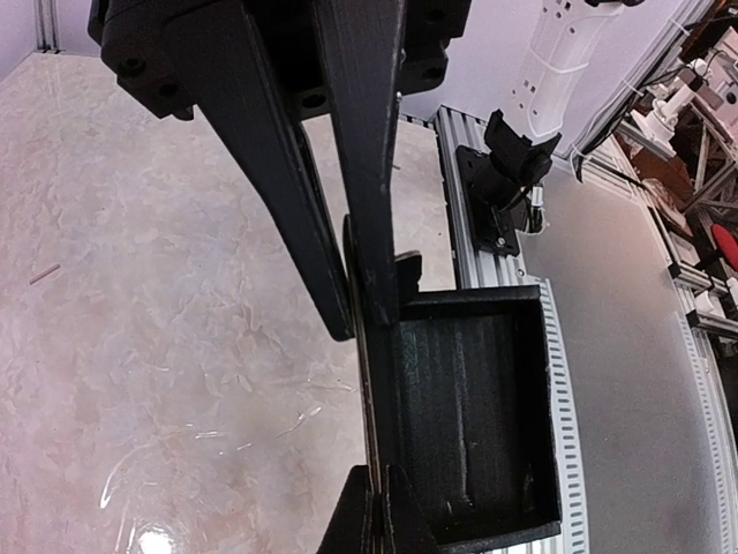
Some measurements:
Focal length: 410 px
- How far from the camera would you say point (325, 438) is? Answer in a sentence.
- From the viewpoint of this photo, point (325, 438) is 32cm away.
- How far from the camera would you say point (479, 468) is? Answer in a sentence.
- From the viewpoint of this photo, point (479, 468) is 18cm away.
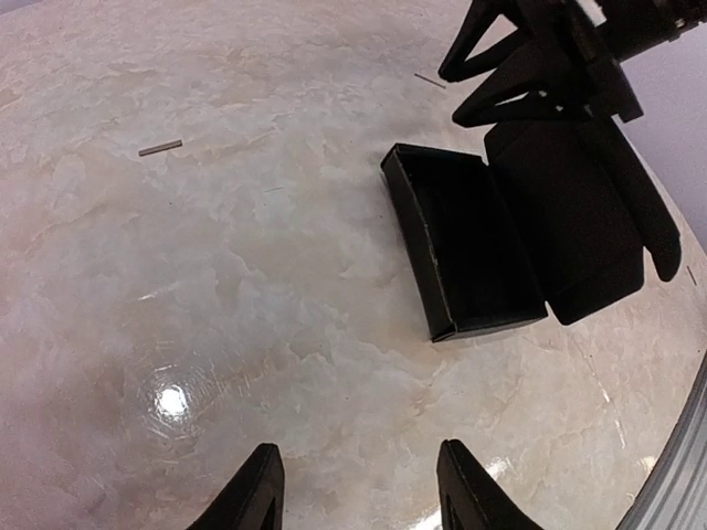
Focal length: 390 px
- How far from the camera would you say point (440, 49) is? Answer in a sentence.
- From the viewpoint of this photo, point (440, 49) is 41cm away.
- How far from the camera would you say point (27, 182) is? Answer in a sentence.
- From the viewpoint of this photo, point (27, 182) is 19cm away.
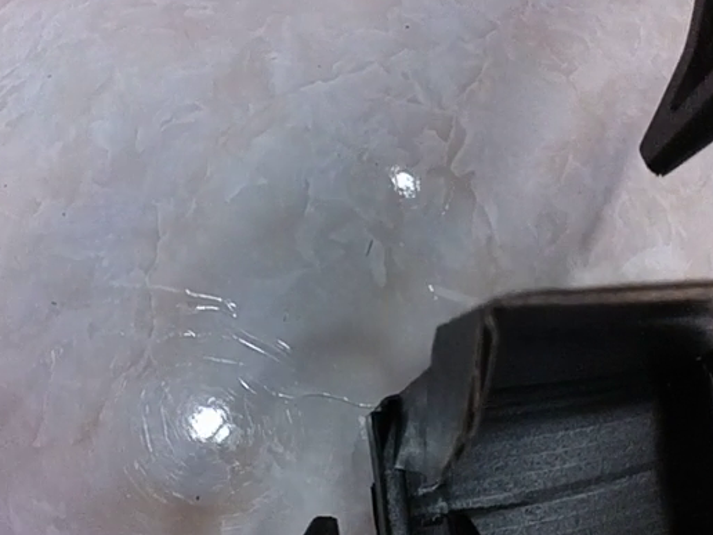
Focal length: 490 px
- How far from the camera would you say point (102, 387) is? Answer in a sentence.
- From the viewpoint of this photo, point (102, 387) is 16cm away.
- How far from the camera would you say point (148, 227) is? Answer in a sentence.
- From the viewpoint of this photo, point (148, 227) is 18cm away.
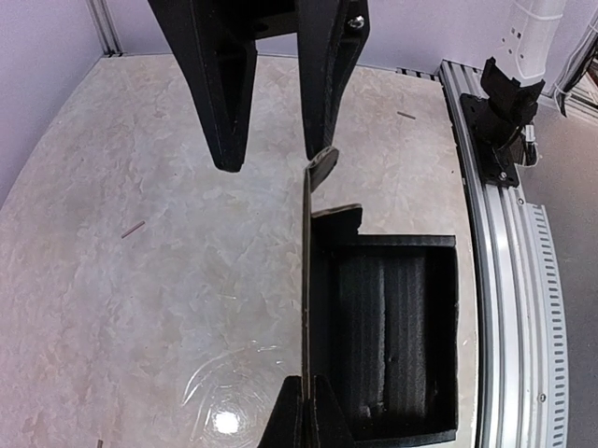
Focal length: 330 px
- How far from the camera would you say point (406, 170) is? Answer in a sentence.
- From the viewpoint of this photo, point (406, 170) is 43cm away.
- How far from the camera would you say point (227, 140) is? Answer in a sentence.
- From the viewpoint of this photo, point (227, 140) is 11cm away.
